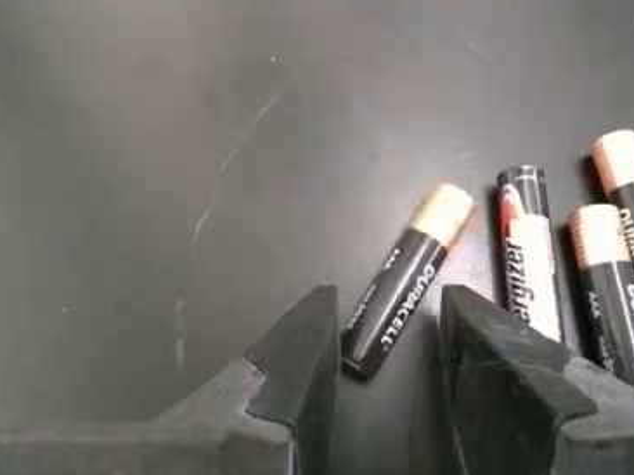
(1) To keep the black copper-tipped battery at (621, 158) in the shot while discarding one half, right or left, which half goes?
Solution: left
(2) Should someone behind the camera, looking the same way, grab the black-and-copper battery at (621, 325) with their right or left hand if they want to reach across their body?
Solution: left
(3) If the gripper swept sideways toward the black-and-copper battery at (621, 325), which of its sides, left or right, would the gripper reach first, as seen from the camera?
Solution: left
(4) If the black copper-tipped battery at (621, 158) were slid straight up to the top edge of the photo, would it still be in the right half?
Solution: yes
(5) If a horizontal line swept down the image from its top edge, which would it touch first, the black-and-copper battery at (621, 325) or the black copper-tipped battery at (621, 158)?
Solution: the black copper-tipped battery
